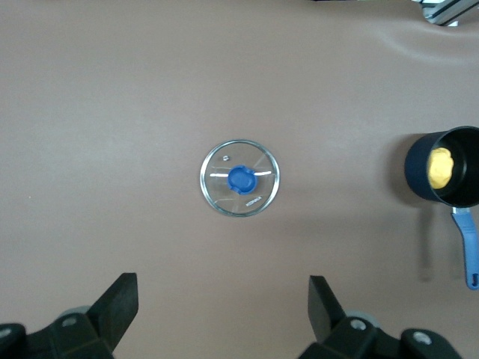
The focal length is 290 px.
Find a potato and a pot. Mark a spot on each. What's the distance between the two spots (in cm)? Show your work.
Potato: at (441, 167), depth ≈ 64.3 cm
Pot: at (420, 174), depth ≈ 61.9 cm
Gap across the image ≈ 6.4 cm
Depth gap = 64.3 - 61.9 = 2.4 cm
Total distance = sqrt(gap across the image^2 + depth gap^2) = sqrt(6.4^2 + 2.4^2) = 6.8 cm
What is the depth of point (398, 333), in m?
0.692
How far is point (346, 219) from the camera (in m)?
0.669
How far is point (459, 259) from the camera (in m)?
0.697
